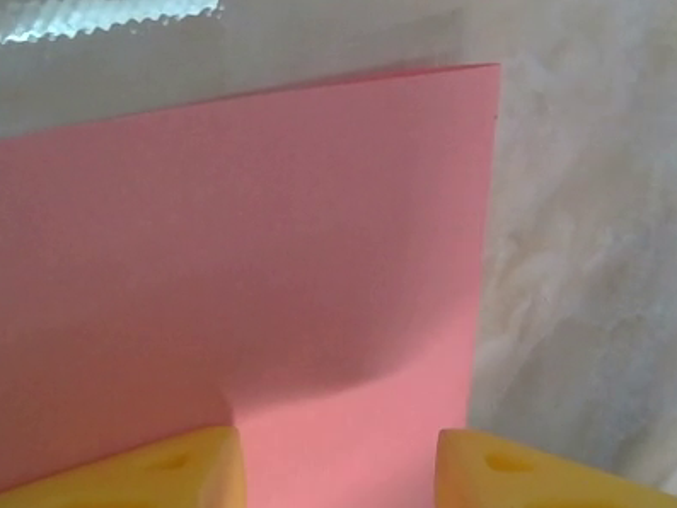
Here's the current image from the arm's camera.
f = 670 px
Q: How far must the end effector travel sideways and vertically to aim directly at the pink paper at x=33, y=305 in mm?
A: left by 31 mm, up by 34 mm
